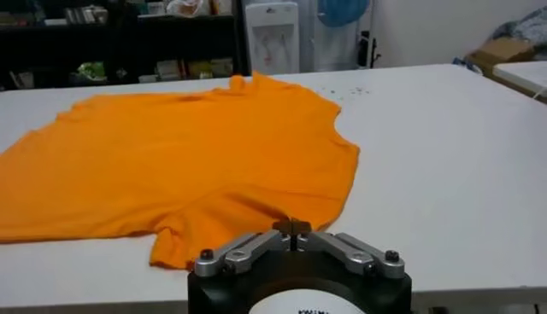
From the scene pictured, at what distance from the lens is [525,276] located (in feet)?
0.712

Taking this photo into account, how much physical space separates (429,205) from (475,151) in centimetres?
14.1

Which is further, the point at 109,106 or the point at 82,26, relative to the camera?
the point at 82,26

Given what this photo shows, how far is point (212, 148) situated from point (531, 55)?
2.206 meters

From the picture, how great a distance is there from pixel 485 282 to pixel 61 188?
457 mm

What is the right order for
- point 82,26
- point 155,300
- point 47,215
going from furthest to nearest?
point 82,26
point 47,215
point 155,300

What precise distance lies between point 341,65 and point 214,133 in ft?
6.022

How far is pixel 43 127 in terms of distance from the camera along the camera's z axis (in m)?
0.518

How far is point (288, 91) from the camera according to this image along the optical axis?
0.581 meters

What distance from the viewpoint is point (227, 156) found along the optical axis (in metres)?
0.391

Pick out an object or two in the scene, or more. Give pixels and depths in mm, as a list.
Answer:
- shirt (188, 162): 382 mm

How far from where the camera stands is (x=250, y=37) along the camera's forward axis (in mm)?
1614

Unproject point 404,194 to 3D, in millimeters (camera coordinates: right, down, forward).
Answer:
(140, 40, 305)

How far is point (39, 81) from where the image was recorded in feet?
6.151

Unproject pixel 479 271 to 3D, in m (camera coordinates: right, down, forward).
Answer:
(0.164, 0.092, 0.223)

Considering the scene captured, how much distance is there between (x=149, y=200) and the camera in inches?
12.49

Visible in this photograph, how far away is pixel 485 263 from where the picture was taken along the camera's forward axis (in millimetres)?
229

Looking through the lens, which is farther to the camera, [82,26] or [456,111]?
[82,26]
